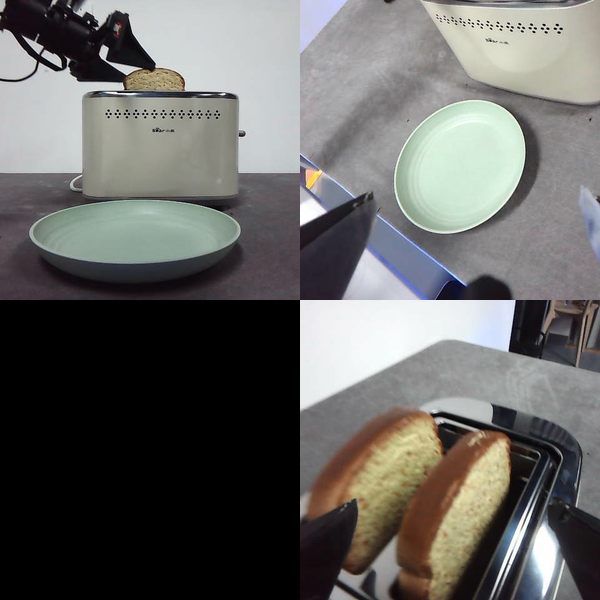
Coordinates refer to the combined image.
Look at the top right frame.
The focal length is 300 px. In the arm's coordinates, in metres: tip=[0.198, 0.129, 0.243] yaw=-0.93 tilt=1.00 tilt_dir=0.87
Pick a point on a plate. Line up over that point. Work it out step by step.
Plate: pixel (406, 150)
Spot straight below the gripper: (553, 282)
Error right in the image ≈ -0.193 m
Error up in the image ≈ 0.188 m
Image right, in the arm's axes = (cos(yaw), sin(yaw)) = (cos(-0.93), sin(-0.93)) = (0.598, -0.802)
Image up, in the arm's axes = (-sin(yaw), cos(yaw)) = (0.802, 0.598)
Move = error right × image right + error up × image up = -0.193 × (0.598, -0.802) + 0.188 × (0.802, 0.598) = (0.035, 0.267) m
Goal = tip + move = (0.198, 0.129) + (0.035, 0.267) = (0.233, 0.396) m
Distance to move = √(0.035² + 0.267²) = 0.269 m
Lined up before moving (within 0.02 m)? 0.269 ≥ 0.02, so no
